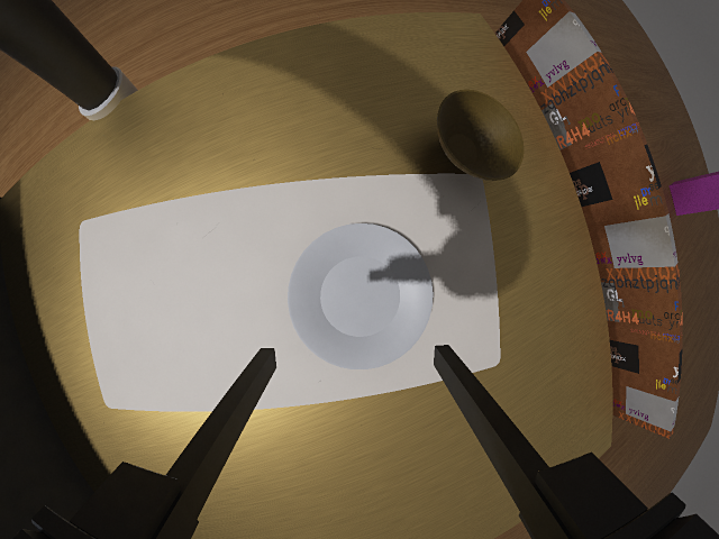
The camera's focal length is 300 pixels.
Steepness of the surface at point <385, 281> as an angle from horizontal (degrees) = 0 degrees
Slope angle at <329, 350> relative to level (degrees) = 21 degrees
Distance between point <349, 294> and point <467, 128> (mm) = 274mm
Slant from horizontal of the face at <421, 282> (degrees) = 21 degrees
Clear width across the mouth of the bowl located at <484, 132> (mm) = 118mm
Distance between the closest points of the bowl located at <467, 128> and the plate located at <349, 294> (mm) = 104mm
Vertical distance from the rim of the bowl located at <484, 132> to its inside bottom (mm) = 58mm
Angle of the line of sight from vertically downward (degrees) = 9 degrees
